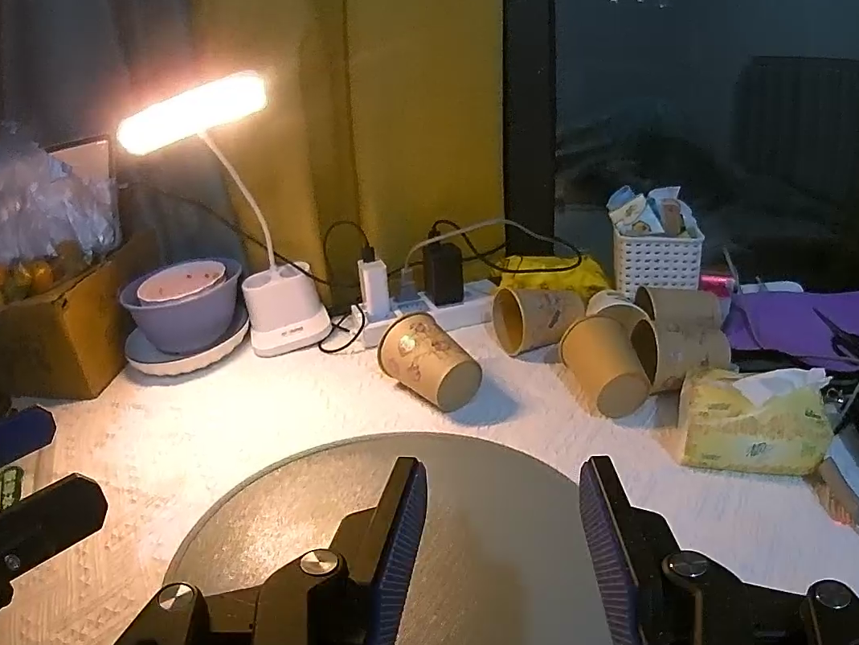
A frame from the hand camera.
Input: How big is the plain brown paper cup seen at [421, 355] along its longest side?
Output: ~10.1 cm
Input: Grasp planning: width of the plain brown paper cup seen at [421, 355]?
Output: ~6.1 cm
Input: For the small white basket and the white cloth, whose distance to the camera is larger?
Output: The small white basket
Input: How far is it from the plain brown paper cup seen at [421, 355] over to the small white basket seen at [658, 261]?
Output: ~28.6 cm
